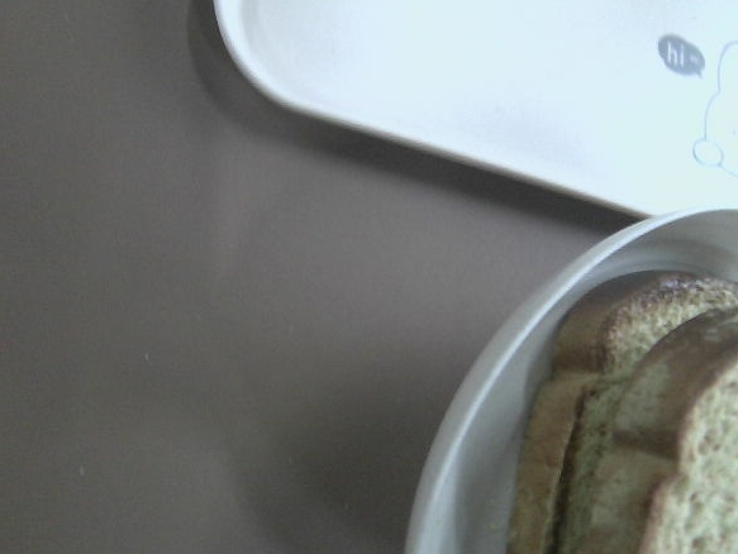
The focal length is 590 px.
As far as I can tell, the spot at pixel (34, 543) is 18.1 cm from the camera.
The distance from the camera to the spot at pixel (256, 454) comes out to 20.5 cm.
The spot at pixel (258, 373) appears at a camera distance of 20.6 cm.
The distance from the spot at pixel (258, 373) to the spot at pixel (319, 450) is 3.7 cm.
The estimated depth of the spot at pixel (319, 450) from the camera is 21.3 cm.
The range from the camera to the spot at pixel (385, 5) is 21.3 cm.
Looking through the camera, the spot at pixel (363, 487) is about 21.9 cm away.
